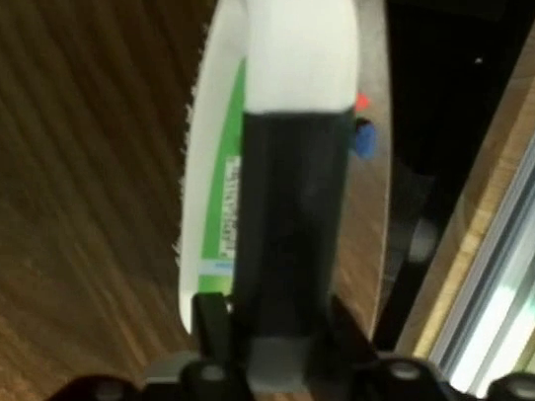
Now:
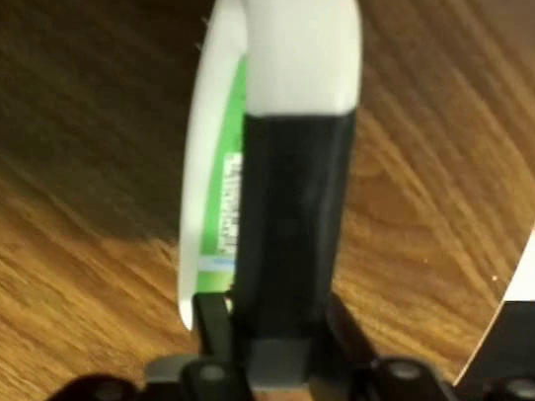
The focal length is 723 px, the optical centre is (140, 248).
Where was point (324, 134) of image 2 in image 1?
moved
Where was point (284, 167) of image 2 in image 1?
moved
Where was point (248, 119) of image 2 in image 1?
moved
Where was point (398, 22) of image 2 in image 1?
hidden
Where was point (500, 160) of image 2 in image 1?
out of view
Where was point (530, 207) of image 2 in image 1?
out of view
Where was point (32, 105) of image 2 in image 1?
out of view
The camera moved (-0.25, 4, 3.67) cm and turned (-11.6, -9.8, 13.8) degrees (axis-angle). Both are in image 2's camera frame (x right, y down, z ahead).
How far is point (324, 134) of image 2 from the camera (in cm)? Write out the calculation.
In image 1: it moved, so can't triangulate
Depth ≈ 12.7 cm
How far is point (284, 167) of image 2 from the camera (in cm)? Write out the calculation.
In image 1: it moved, so can't triangulate
Depth ≈ 12.9 cm
